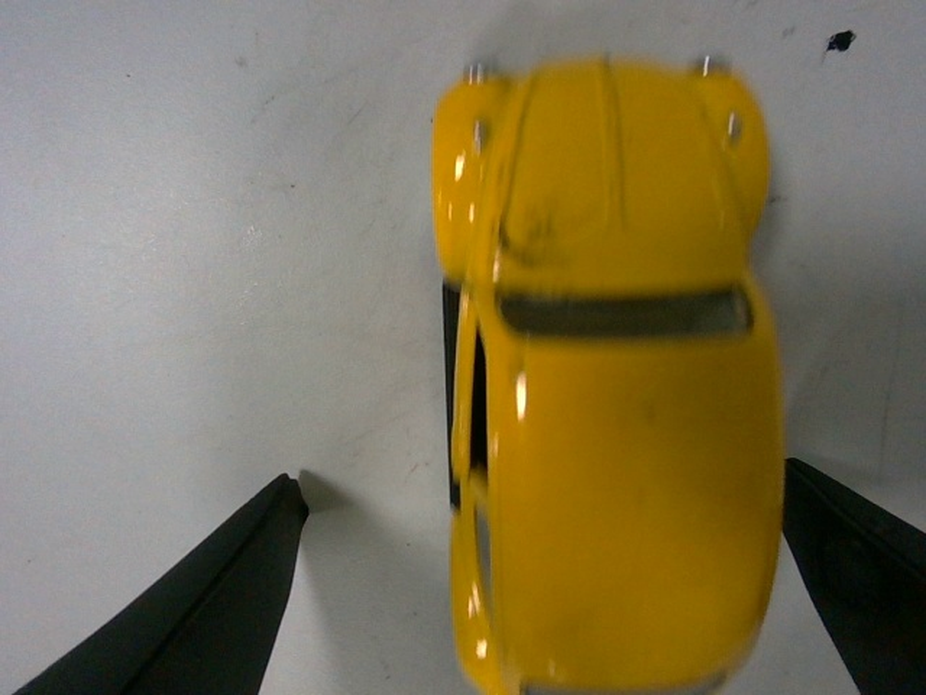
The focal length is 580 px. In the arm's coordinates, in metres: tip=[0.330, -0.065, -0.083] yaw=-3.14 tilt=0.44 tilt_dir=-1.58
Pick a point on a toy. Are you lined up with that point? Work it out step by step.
Toy: pixel (615, 377)
Spot straight below the gripper: (508, 483)
Error right in the image ≈ 0.008 m
Error up in the image ≈ 0.022 m
Image right, in the arm's axes = (cos(yaw), sin(yaw)) = (cos(-3.14), sin(-3.14)) = (-1.000, -0.002)
Image up, in the arm's axes = (-sin(yaw), cos(yaw)) = (0.002, -1.000)
Move = error right * image right + error up * image up = 0.008 * (-1.000, -0.002) + 0.022 * (0.002, -1.000) = (-0.008, -0.022) m
New position = tip + move = (0.330, -0.065) + (-0.008, -0.022) = (0.322, -0.087) m
Distance to move = sqrt((-0.008)^2 + (-0.022)^2) = 0.023 m
Lined up (within 0.02 m)? 0.023 >= 0.02, so no
